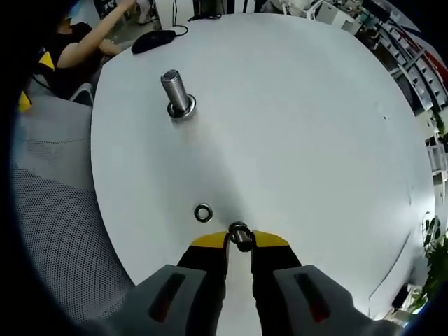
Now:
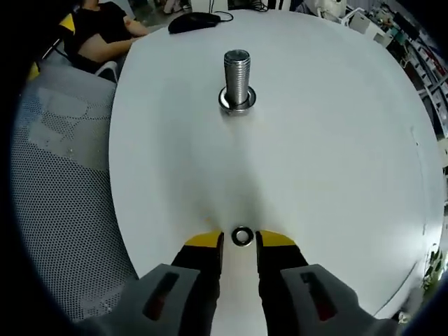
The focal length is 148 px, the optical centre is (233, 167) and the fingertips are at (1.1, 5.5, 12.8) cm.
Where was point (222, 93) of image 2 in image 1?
[170, 104]
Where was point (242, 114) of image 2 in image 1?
[187, 119]
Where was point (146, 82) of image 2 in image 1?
[116, 101]
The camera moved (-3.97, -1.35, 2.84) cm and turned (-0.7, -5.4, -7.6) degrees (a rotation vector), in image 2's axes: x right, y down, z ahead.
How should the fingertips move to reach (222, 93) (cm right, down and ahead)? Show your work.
Match in image 1: (170, 104)
Lens distortion: too large to triangulate
Depth by eye ≈ 13.6 cm
Right of the camera ≈ -1.1 cm
Down from the camera ≈ -7.5 cm
Offset = (right, down, depth) − fingertips = (-1.1, -7.5, 13.6) − (1.1, 5.5, 12.8) = (-2.2, -13.0, 0.8) cm
Would closing now pinch that exact spot? no
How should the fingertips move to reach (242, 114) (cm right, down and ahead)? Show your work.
Match in image 1: (187, 119)
Lens distortion: too large to triangulate
Depth by eye ≈ 14.7 cm
Right of the camera ≈ 0.9 cm
Down from the camera ≈ -5.5 cm
Offset = (right, down, depth) − fingertips = (0.9, -5.5, 14.7) − (1.1, 5.5, 12.8) = (-0.2, -11.0, 1.9) cm
Would closing now pinch that exact spot? no
